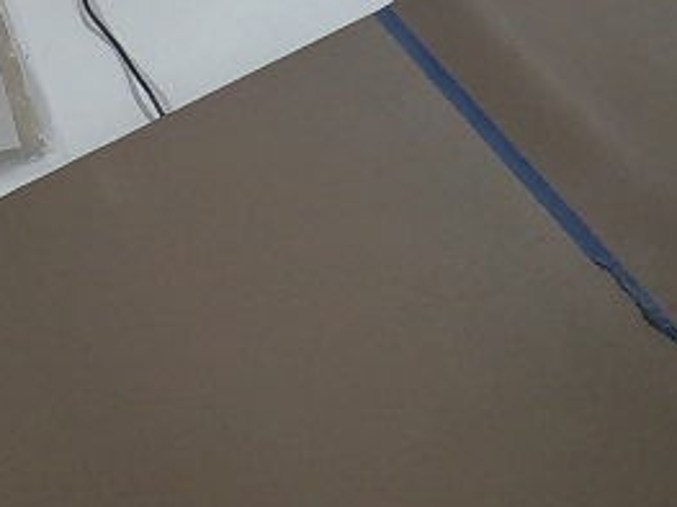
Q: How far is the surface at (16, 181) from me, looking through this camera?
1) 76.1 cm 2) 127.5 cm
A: 1
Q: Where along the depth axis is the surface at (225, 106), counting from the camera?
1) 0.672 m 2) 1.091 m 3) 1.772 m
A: 1
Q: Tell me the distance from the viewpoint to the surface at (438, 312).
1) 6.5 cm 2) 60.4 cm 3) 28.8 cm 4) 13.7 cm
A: 2
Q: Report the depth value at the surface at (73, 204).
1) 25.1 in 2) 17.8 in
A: 1
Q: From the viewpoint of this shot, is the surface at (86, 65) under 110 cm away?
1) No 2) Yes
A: 2
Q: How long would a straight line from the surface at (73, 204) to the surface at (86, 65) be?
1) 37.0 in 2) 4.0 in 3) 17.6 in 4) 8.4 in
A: 4
